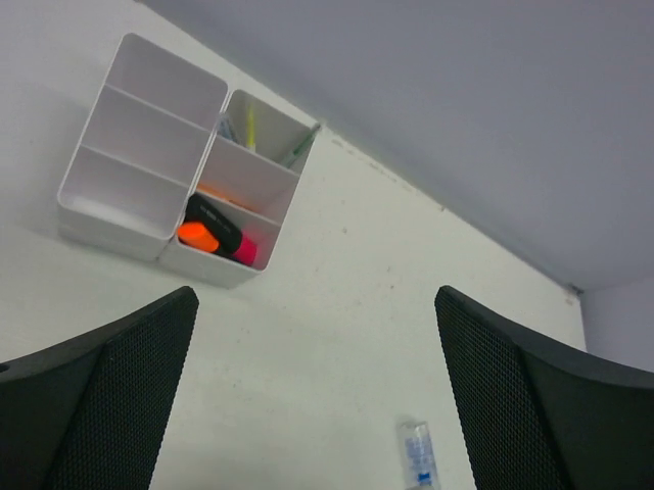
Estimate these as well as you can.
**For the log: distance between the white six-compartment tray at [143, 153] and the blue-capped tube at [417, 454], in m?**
0.461 meters

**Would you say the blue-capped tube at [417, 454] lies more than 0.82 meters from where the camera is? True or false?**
False

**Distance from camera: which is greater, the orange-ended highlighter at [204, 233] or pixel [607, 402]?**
The orange-ended highlighter at [204, 233]

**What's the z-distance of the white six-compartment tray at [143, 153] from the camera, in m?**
0.402 meters

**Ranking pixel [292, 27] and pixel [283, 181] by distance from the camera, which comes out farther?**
Pixel [292, 27]

